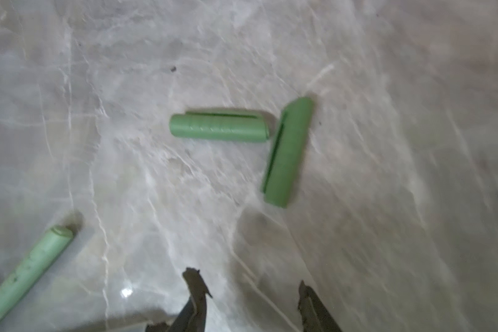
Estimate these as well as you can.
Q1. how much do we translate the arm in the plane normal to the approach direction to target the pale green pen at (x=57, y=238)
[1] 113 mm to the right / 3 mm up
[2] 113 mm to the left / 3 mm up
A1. [2] 113 mm to the left / 3 mm up

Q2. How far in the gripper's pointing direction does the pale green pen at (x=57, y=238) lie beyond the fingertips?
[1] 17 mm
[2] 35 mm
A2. [2] 35 mm

